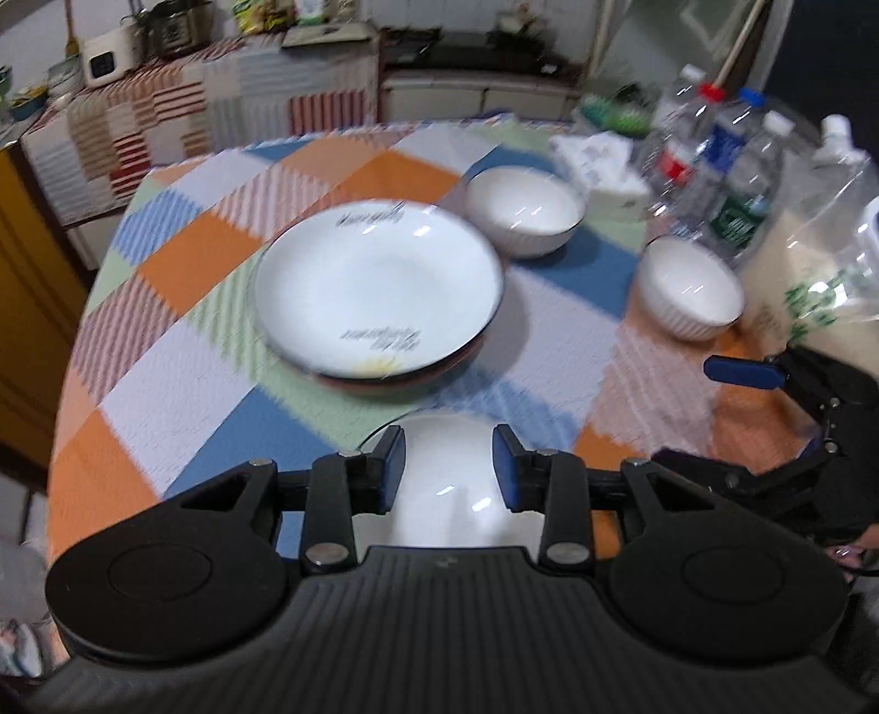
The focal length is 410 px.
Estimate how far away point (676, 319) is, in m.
0.330
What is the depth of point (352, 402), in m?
0.307
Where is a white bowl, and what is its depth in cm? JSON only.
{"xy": [529, 211], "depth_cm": 43.6}
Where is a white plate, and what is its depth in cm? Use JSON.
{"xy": [371, 288], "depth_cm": 34.9}
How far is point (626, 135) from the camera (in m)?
0.531
